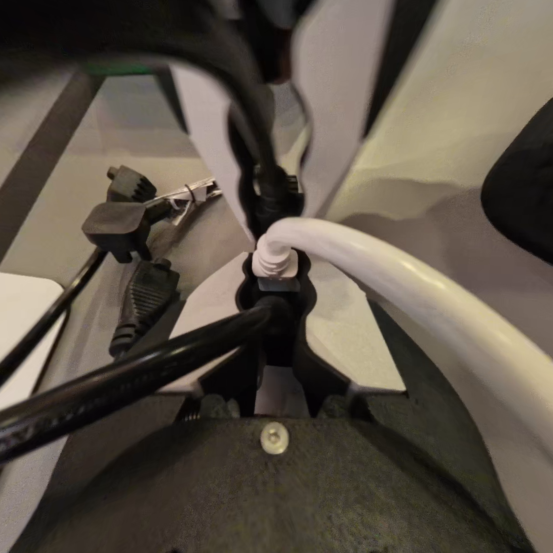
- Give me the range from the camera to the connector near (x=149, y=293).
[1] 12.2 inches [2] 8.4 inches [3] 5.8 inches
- 3
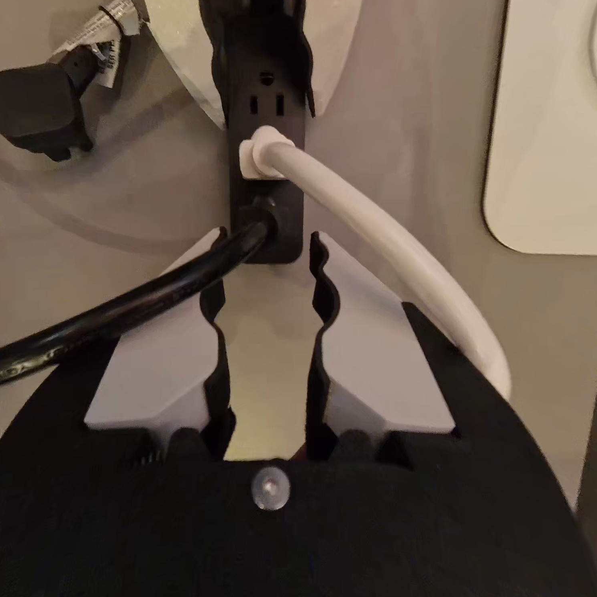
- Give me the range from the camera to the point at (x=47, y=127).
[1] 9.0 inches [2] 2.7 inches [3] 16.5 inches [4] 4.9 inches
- 4
